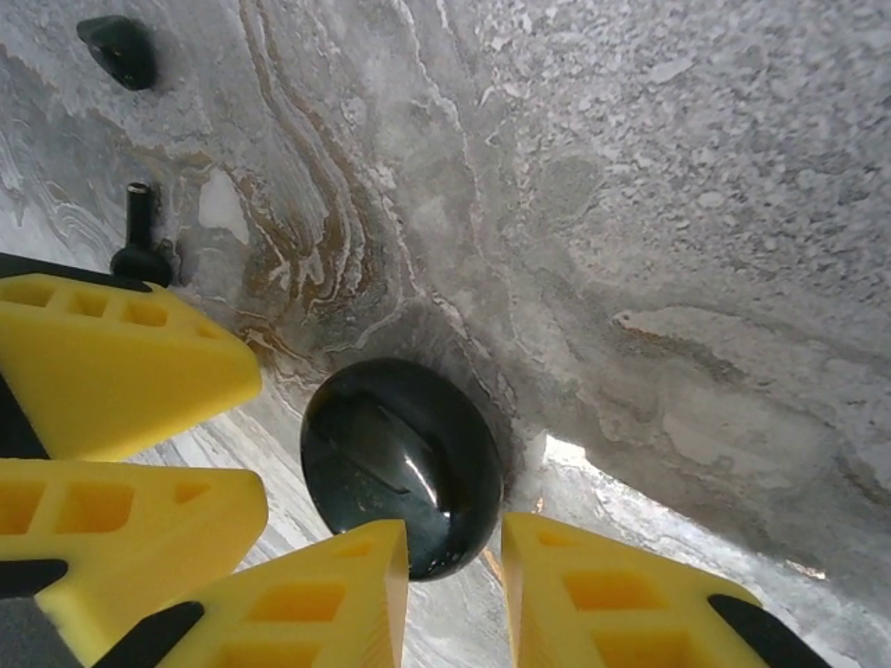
- gripper-frame offset to the case seen at (400, 465)? In centimeters, please.
- Left 1.0 cm, up 0.5 cm, forward 1.4 cm
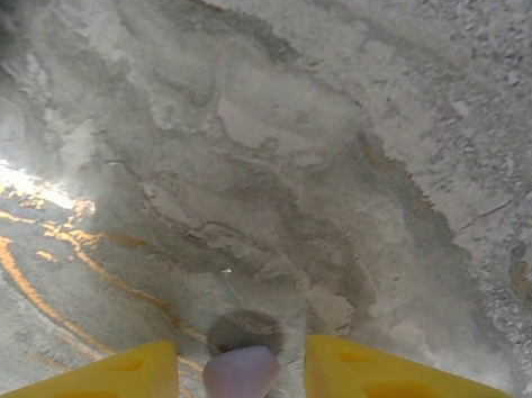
- gripper-frame offset to the loose lilac earbud seen at (240, 386)? In centimeters, please.
- Left 0.0 cm, down 0.3 cm, back 0.4 cm
